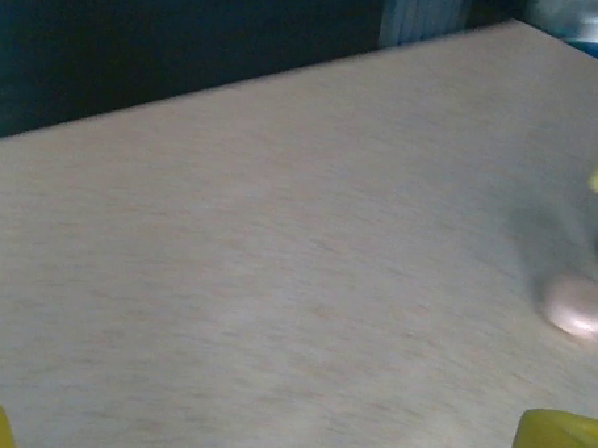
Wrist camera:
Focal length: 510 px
> Looking at this photo, is point 556,321 farther from the camera than point 205,19?
no
> need distance point 556,321 to point 3,330
In centimetres, please. Number only.
37.9
> From the camera, how far is point 467,247 in centimetres? Number only.
42.0
> By how much does the camera's distance to point 136,217 exceed its distance to point 3,330 in centimetres? Number only.
8.9
> Can you measure point 205,19 to point 292,348 in centimetres? Number only.
35.8
> what is distance of point 292,348 to the camera
In centimetres, please. Number only.
33.6
> If I'm looking through this camera, how far away is point 260,369 in centimetres? Number only.
32.2
> Judging from the image, how far is point 260,369 from point 136,217 in centimetres? Number only.
17.4
